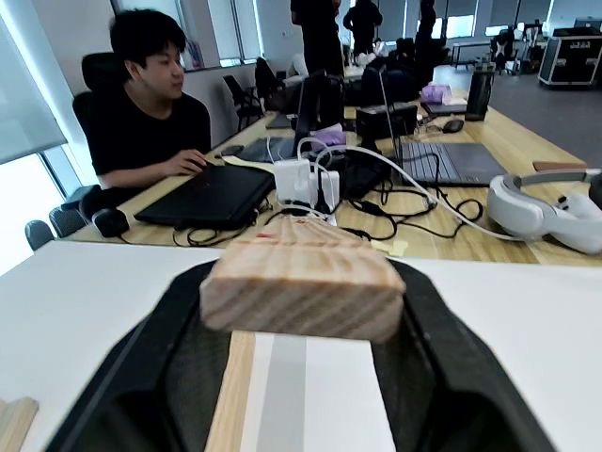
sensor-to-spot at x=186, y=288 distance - 2.7 inches
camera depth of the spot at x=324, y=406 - 10.8 inches
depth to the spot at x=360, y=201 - 25.0 inches
